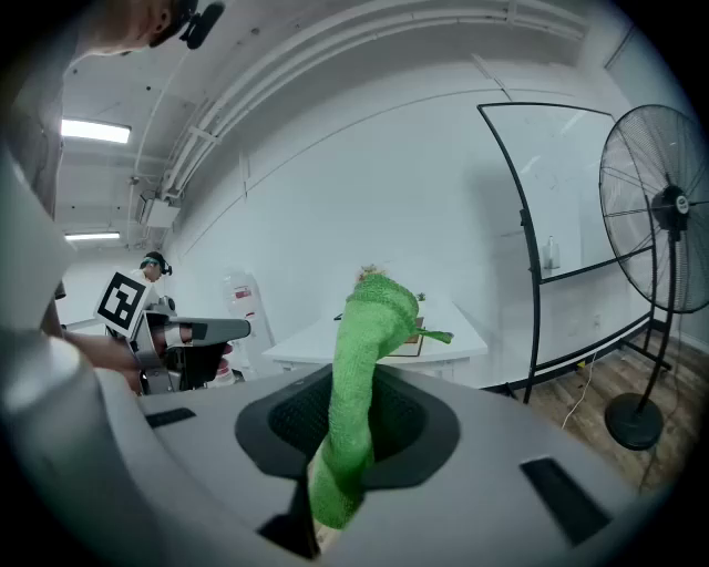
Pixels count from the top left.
Between the surface at (417, 285) and the surface at (222, 256), the one closer to the camera is the surface at (417, 285).
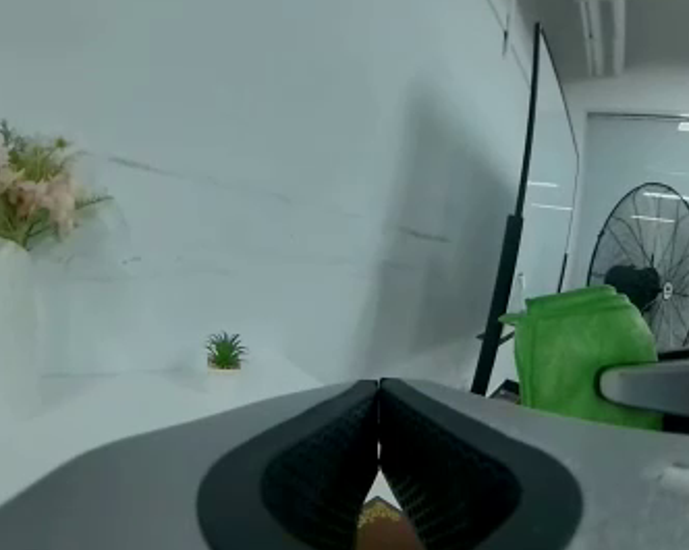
Between the surface at (557, 3) and the surface at (517, 285), the one closer to the camera is the surface at (517, 285).
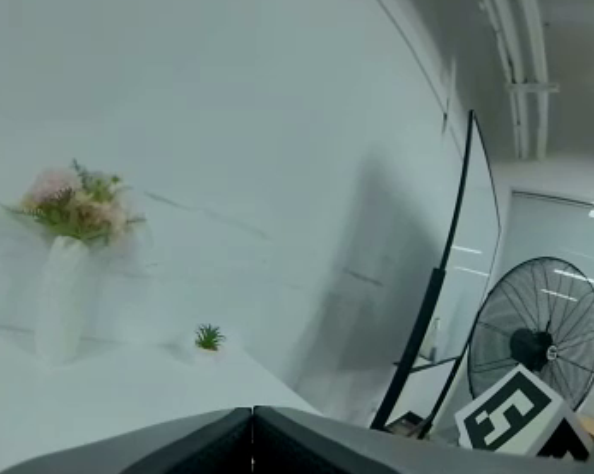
Between the surface at (221, 358) and the surface at (380, 120), the one closer to the camera is the surface at (221, 358).
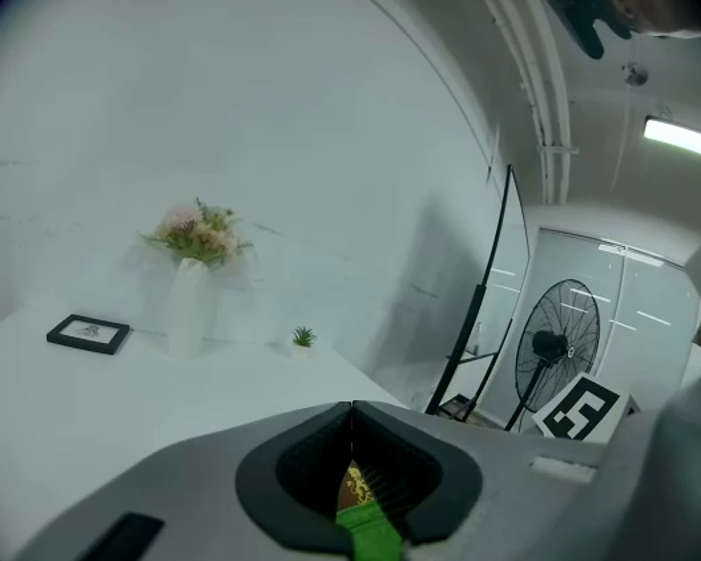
Between the surface at (341, 426) and the surface at (500, 315), the one closer to the camera is the surface at (341, 426).
